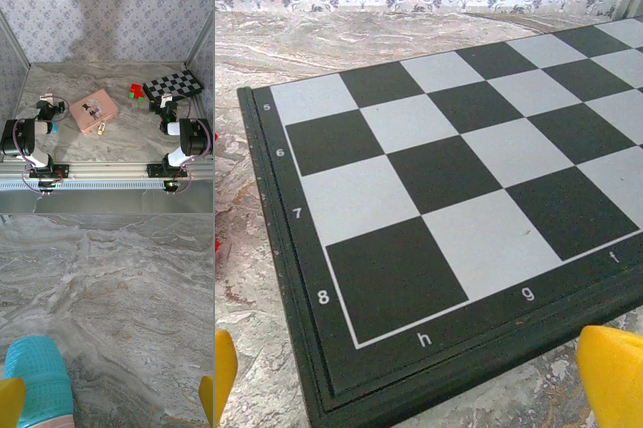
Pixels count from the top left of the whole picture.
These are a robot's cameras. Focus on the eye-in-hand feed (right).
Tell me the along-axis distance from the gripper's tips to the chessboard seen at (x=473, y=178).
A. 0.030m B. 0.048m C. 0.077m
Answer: C
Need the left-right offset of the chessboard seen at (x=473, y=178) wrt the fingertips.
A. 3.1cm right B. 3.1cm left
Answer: A
